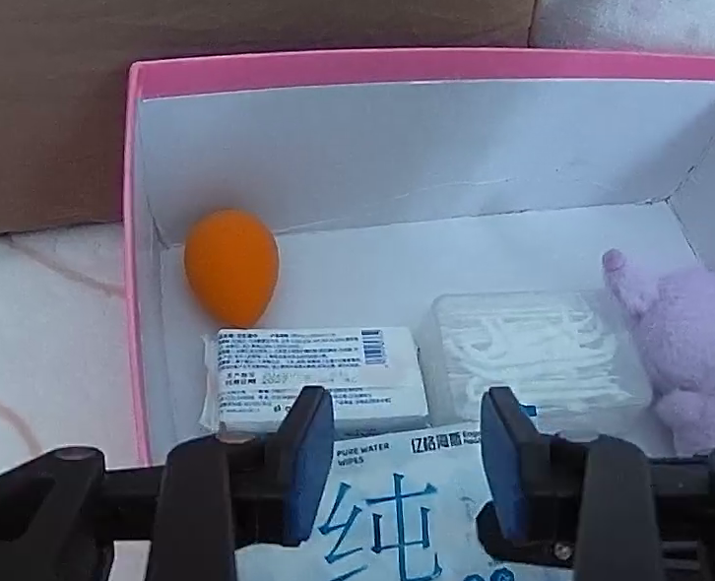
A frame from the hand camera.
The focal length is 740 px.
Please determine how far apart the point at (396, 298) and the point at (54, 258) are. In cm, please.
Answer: It comes to 16 centimeters.
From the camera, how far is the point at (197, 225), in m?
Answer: I'd estimate 0.30 meters.
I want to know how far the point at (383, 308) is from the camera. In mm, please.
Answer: Estimated at 329 millimeters.
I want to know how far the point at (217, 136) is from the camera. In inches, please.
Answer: 11 inches.
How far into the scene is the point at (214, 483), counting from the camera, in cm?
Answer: About 9 centimeters from the camera.
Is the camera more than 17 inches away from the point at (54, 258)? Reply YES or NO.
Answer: NO
